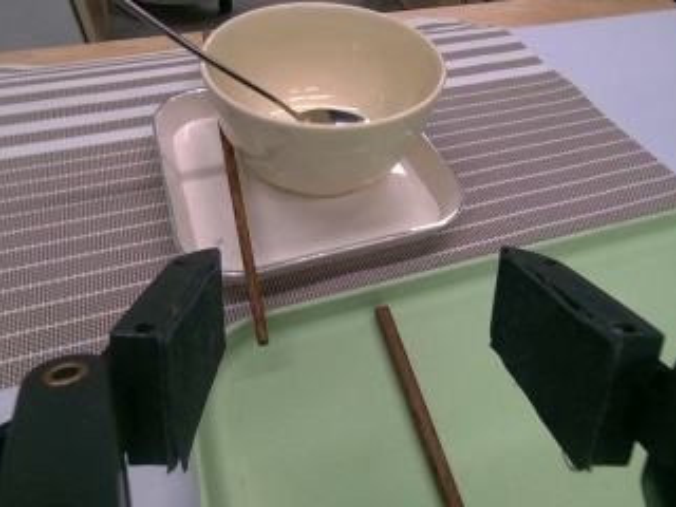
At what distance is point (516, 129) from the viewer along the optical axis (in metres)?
0.32

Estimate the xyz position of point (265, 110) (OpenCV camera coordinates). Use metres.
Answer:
(-0.045, -0.087, 0.278)

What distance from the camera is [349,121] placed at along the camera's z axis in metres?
0.27

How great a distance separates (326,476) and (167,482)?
0.191 feet

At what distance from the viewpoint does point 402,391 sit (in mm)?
191

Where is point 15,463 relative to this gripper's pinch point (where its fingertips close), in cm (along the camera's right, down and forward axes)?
(-4.2, 1.8, -6.1)

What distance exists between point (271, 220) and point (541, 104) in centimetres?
22.7

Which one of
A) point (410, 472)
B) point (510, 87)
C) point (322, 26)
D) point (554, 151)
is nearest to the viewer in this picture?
point (410, 472)

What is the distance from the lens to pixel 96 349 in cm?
19.2

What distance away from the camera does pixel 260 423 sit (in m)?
0.18

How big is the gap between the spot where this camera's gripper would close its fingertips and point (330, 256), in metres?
0.11

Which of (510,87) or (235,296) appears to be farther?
(510,87)

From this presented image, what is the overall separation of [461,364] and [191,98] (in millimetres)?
225

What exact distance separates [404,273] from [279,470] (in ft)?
0.36

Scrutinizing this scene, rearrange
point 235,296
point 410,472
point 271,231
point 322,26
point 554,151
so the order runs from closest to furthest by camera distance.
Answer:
point 410,472 → point 235,296 → point 271,231 → point 322,26 → point 554,151

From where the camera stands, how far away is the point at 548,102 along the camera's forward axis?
1.127 feet

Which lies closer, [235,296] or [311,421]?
[311,421]

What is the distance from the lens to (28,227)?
23.1 cm

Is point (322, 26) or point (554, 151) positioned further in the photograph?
point (554, 151)

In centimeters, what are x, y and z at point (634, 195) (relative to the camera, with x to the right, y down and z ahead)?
(17.9, -3.5, 28.6)

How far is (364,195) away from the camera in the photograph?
0.26 meters

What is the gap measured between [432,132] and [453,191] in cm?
7.5

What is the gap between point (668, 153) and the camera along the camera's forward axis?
12.47 inches

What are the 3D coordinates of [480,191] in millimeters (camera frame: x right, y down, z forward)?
(84, -37, 276)

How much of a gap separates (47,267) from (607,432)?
0.24 metres

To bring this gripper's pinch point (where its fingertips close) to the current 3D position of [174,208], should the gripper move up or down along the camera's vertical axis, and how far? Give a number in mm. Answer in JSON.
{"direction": "up", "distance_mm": 30}

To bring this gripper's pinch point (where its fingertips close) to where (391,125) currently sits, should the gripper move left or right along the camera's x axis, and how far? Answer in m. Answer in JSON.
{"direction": "right", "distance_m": 0.020}
